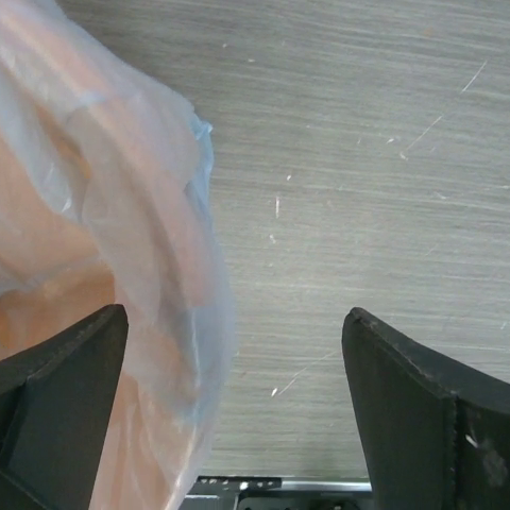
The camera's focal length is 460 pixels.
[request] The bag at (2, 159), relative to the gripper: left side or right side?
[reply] left
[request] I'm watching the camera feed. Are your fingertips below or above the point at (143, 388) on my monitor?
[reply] above
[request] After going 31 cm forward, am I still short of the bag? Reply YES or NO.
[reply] NO
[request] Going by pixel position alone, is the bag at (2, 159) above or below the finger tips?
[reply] above
